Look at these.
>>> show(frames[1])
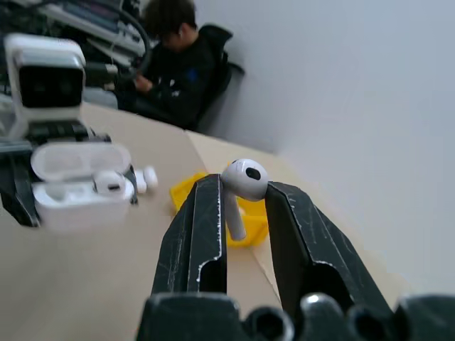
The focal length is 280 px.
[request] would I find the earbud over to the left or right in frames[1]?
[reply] Left
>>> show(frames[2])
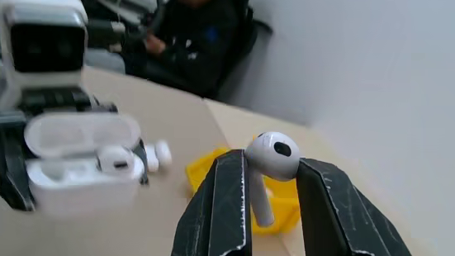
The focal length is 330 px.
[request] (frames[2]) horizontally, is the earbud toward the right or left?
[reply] Left
